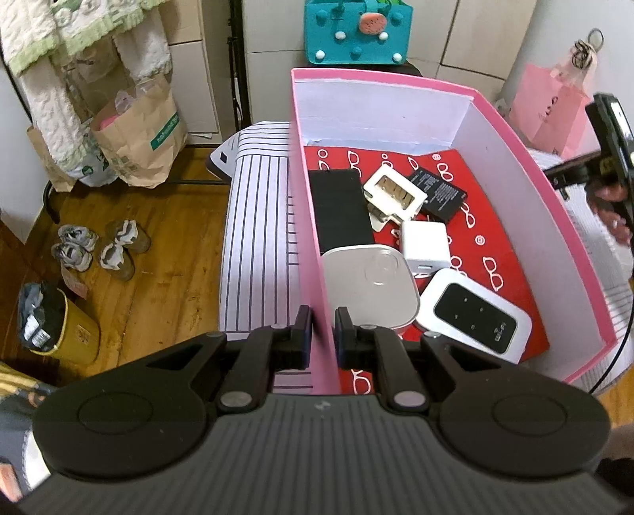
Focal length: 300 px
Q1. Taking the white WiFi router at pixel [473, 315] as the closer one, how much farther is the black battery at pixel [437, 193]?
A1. 7.7 centimeters.

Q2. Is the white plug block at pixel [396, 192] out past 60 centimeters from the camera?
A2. No.

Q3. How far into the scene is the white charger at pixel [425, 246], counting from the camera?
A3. 24.3 centimeters.

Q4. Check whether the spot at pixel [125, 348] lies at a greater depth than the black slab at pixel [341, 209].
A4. Yes.

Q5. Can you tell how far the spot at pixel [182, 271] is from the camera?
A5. 96.8 centimeters.

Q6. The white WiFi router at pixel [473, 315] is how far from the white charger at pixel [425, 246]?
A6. 7.2 centimeters.

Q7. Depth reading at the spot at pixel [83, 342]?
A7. 66.9 centimeters.

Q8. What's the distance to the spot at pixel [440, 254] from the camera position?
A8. 23.8 centimeters.

